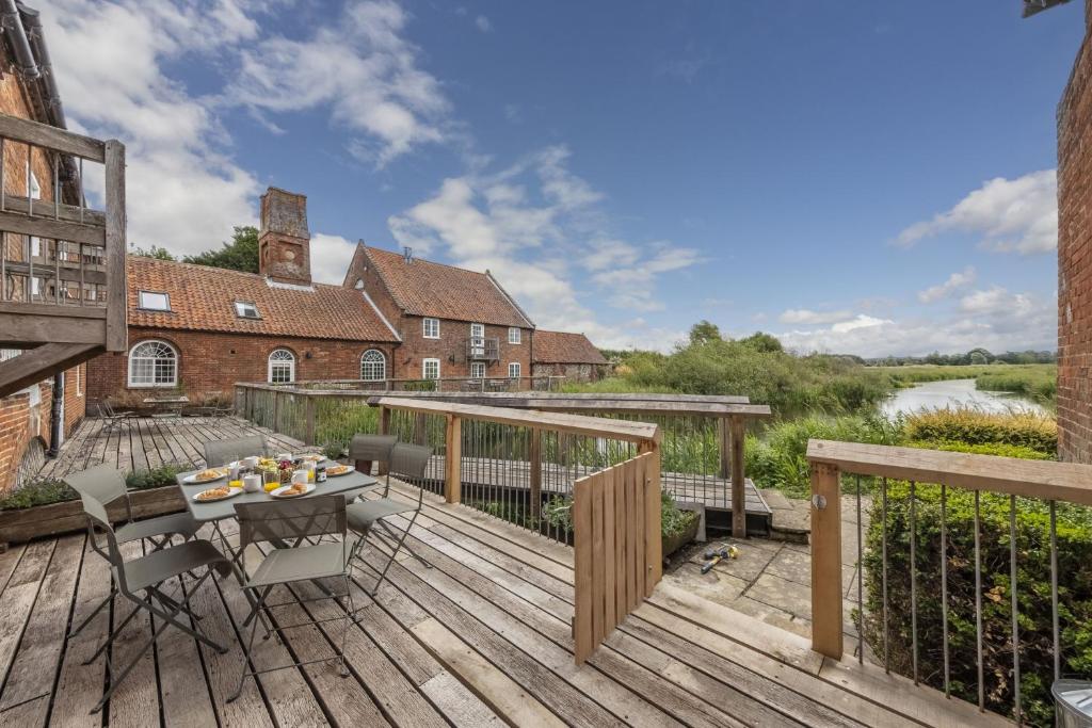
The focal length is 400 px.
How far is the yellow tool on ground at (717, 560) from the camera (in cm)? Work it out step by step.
Opposite edges: (700, 570), (739, 550)
Real size ≈ 44.8 cm
Apparent size = √((739 − 700)² + (570 − 550)²) = 44 px
Depth = focal length × real size ÷ apparent size = 400 × 44.8 ÷ 44 = 407.3 cm
